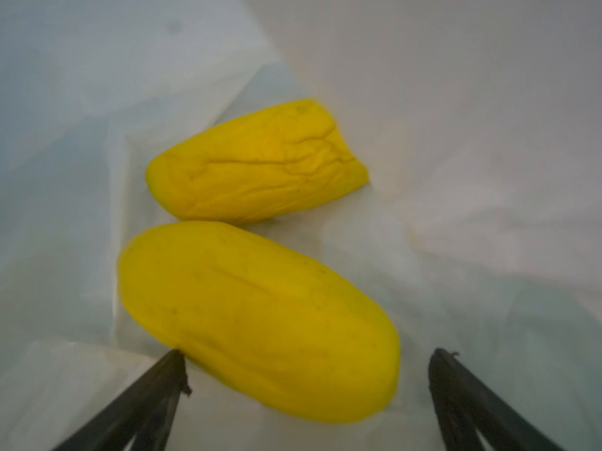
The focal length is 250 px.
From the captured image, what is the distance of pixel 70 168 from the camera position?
17.3 centimetres

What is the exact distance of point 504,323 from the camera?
120 mm

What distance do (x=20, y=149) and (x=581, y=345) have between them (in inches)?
14.04

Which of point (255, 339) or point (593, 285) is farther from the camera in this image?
point (593, 285)

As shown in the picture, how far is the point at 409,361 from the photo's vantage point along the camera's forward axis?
0.12 meters

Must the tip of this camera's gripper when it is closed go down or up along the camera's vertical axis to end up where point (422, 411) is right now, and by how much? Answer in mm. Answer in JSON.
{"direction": "down", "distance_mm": 25}

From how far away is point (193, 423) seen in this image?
4.47 inches

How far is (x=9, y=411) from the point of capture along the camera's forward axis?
0.12 meters

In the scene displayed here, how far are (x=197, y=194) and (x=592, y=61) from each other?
28.1cm

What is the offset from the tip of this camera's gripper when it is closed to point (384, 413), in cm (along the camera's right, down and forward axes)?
(3.6, 2.7, 1.4)

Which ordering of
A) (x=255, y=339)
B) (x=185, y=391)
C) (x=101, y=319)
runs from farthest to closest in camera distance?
(x=101, y=319)
(x=185, y=391)
(x=255, y=339)

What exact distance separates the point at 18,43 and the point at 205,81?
0.663ft

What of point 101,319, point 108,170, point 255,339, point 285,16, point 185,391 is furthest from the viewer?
point 285,16

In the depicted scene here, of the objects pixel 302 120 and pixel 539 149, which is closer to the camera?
pixel 302 120

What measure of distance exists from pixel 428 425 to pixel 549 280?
8.9 centimetres

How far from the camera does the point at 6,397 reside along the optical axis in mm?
124

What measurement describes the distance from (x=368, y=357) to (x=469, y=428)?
3.5cm

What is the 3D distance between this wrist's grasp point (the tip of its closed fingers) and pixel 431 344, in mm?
65

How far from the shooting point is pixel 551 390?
0.361 feet

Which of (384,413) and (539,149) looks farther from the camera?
(539,149)

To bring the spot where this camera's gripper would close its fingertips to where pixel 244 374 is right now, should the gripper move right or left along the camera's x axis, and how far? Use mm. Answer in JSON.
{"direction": "left", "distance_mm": 19}

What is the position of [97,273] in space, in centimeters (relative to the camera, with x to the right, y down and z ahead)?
(-11.7, 2.5, 14.4)

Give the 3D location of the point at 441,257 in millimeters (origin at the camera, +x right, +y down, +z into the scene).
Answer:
(74, 16, 134)

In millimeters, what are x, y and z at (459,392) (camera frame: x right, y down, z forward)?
(48, 48, 79)

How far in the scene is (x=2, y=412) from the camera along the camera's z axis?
122 millimetres

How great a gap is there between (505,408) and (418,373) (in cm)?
4.9

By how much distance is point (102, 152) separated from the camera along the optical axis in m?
0.18
